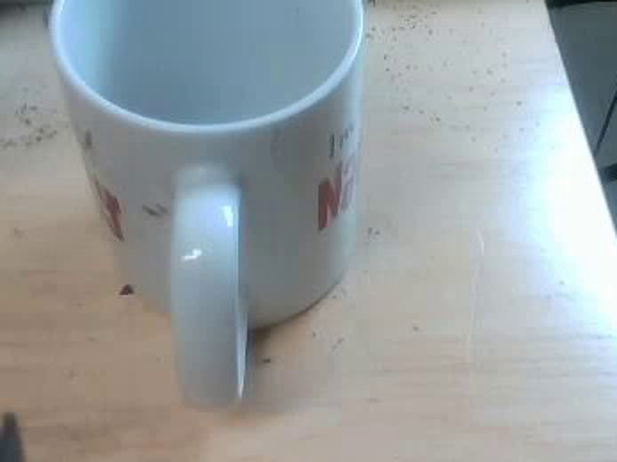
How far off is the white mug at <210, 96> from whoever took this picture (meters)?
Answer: Around 0.364 metres.
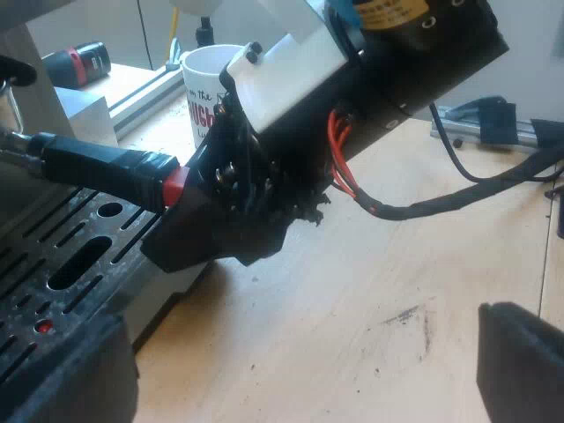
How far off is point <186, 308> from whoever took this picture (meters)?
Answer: Around 0.410 metres.
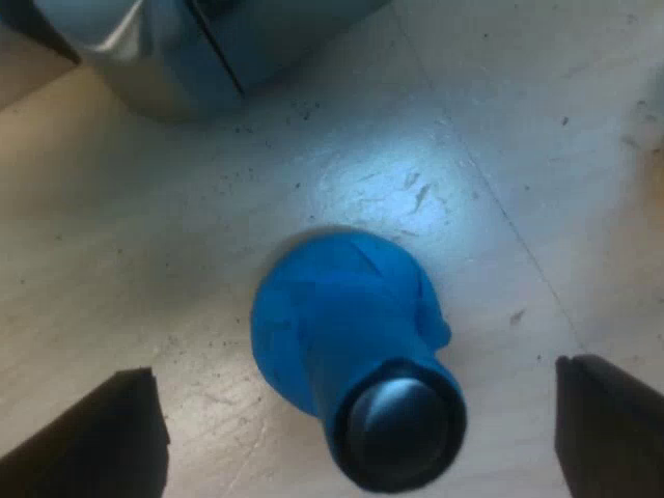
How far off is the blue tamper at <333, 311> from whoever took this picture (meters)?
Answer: Around 0.137 metres.
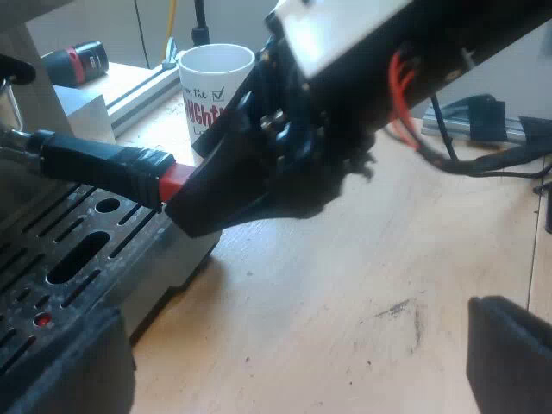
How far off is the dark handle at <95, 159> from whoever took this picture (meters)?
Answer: Around 0.285 metres.
